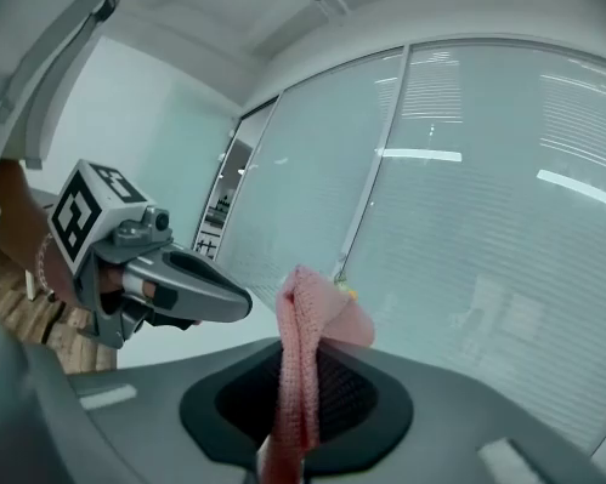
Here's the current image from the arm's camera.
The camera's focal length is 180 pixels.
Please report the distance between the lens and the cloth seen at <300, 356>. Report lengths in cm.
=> 8.9cm
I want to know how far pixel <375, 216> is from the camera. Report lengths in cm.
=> 61.7cm
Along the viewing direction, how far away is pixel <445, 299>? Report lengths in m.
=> 0.424m
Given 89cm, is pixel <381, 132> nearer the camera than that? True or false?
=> true
